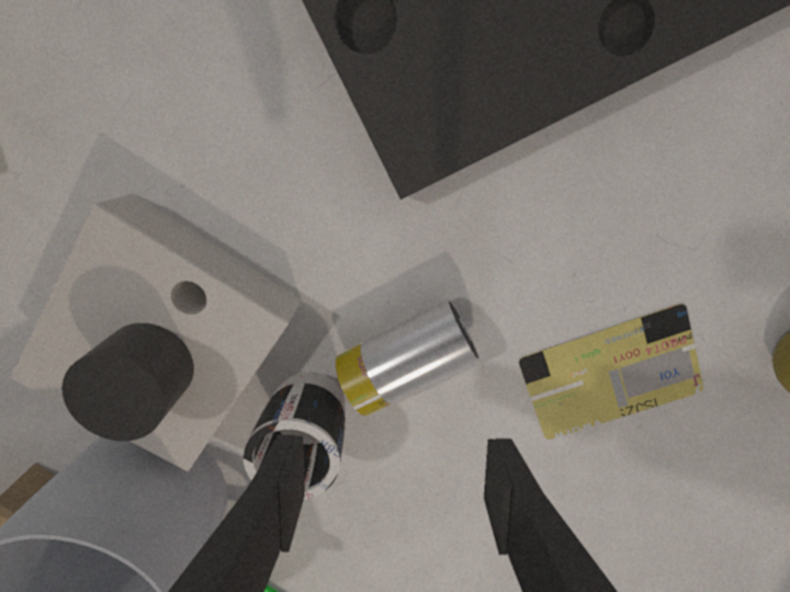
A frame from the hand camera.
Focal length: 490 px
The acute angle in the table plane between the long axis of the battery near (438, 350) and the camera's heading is 59 deg.
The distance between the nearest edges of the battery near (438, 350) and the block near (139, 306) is 3 cm.
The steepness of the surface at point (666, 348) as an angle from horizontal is 0 deg.
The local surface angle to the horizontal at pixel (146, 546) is 89 deg.
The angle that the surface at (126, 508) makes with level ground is 88 deg.
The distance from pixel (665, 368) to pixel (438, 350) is 13 cm.
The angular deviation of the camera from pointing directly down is 20 deg.
